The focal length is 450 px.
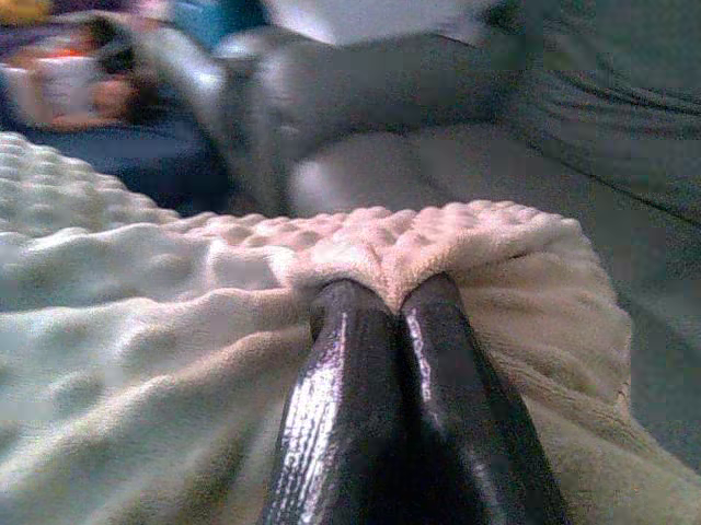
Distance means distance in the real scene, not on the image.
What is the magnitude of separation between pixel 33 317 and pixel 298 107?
32.54 inches

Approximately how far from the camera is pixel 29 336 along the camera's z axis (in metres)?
0.095

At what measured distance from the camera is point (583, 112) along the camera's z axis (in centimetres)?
92.1

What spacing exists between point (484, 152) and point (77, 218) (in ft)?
2.797

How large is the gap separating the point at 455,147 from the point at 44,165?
81.8 cm

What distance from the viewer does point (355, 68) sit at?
84.3 centimetres

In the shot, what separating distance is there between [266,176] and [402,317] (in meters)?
0.990

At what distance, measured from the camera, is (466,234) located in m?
0.112

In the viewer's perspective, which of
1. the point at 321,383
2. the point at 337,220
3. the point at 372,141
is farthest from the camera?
the point at 372,141

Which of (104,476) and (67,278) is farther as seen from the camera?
(67,278)

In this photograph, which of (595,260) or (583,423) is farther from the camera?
(595,260)

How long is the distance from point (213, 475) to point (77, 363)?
0.127 feet

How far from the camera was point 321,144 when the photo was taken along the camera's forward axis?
0.876 meters

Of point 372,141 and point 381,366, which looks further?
point 372,141

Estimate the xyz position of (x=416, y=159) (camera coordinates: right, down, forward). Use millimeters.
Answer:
(121, -190, 828)

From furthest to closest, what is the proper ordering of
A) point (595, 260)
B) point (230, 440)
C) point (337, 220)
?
point (337, 220) → point (595, 260) → point (230, 440)

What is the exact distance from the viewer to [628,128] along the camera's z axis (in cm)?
87.1

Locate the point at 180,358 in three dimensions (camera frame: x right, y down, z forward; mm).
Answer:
(-36, 21, 94)

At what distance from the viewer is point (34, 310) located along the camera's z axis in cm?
11.2

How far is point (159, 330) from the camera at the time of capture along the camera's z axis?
9.5 centimetres

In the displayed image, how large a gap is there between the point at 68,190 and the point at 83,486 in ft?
0.484

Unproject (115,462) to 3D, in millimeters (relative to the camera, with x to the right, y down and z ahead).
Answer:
(-41, 35, 76)

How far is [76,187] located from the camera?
0.188 m
